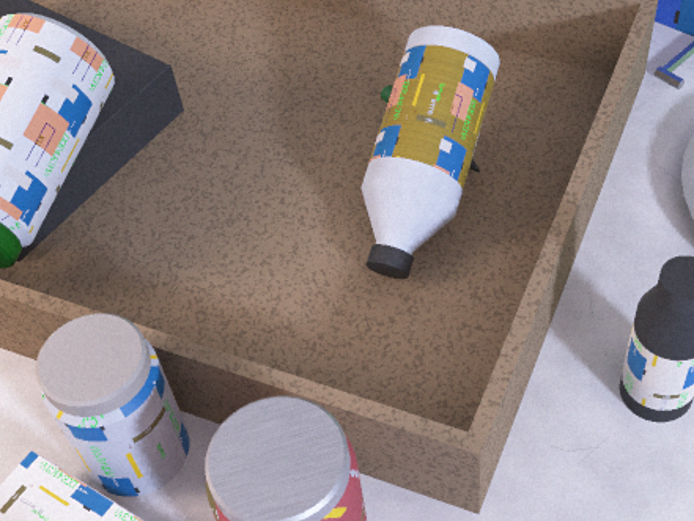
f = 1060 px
- The surface at x=587, y=173 — depth? Answer in mm. Return JSON.
- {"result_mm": 673}
- What's the spatial distance between the jar at x=7, y=140 and the bottle at x=671, y=340? Answer in mm. Return JSON.
- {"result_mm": 414}
- Report the point-to-point distance between the surface at x=164, y=252 and the surface at x=587, y=173. Answer in mm. Return JSON.
- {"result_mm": 301}
- For this image, determine the depth of the jar at x=7, y=140. Answer in mm. Return JSON.
- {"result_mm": 659}
- Need to know the nearer one: the bottle at x=671, y=340 or the surface at x=8, y=314. Return JSON.
- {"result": "bottle at x=671, y=340"}
